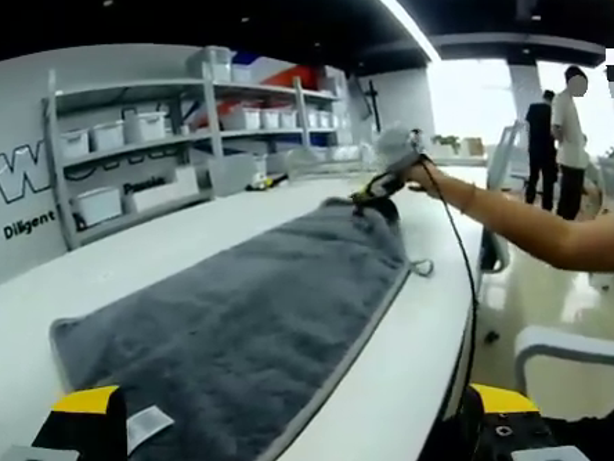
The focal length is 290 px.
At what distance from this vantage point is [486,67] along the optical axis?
4.344 metres

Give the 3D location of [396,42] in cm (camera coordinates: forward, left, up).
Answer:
(445.5, -166.5, 351.9)

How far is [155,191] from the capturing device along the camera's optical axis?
2351mm

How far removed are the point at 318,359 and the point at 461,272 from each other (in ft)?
0.736

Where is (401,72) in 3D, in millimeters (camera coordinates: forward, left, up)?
(5510, -2065, 3469)

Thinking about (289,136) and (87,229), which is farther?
(289,136)

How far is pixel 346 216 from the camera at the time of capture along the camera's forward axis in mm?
647

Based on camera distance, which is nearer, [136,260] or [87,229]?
[136,260]

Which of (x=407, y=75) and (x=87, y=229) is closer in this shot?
(x=87, y=229)

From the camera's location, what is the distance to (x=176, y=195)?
2.541 m

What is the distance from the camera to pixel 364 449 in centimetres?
13.1

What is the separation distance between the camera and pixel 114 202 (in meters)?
2.073

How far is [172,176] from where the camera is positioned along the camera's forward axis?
2.634 meters

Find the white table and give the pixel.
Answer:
(24, 348)

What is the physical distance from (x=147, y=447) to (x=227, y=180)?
8.280 ft

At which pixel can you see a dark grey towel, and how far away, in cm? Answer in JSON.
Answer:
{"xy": [245, 332], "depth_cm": 26.1}

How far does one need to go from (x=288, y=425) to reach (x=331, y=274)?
0.743 feet

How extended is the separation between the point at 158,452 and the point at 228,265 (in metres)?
0.340

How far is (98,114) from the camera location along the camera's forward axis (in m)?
2.150

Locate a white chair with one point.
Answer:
(577,356)
